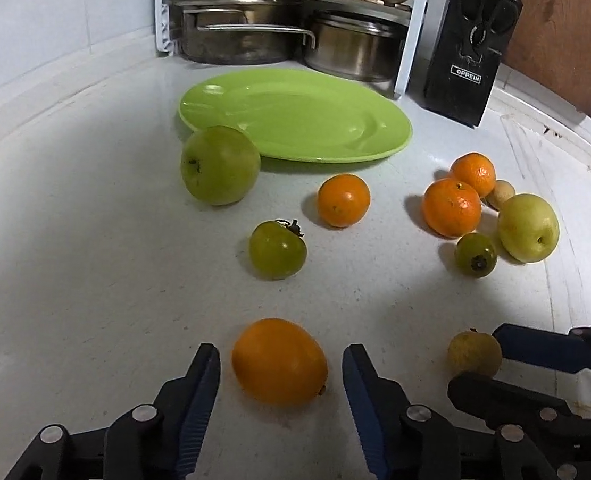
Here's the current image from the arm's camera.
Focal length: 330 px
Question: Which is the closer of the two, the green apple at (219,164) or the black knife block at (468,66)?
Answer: The green apple is closer to the camera.

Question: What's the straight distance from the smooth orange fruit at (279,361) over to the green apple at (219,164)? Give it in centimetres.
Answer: approx 11 centimetres

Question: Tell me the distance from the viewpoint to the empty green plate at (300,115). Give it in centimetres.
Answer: I'd say 31 centimetres.

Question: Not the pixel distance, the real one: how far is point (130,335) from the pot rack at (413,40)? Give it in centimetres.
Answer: I get 41 centimetres.

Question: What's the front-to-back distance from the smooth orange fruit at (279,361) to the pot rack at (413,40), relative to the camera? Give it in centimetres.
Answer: That's about 21 centimetres.

